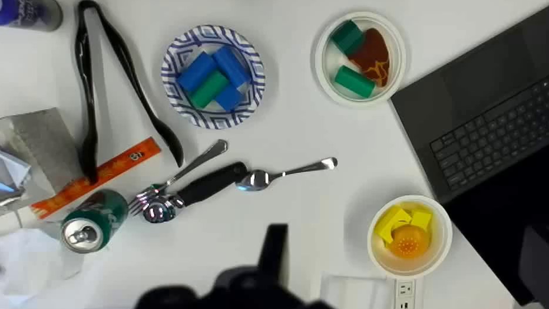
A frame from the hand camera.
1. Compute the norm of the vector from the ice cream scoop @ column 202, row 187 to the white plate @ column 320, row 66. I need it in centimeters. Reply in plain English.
Around 27.2cm, point to point.
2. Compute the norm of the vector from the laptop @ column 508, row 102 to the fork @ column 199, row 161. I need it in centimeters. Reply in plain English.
Around 54.7cm, point to point.
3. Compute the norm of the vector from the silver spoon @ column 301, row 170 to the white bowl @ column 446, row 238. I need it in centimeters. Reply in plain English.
Around 29.1cm, point to point.
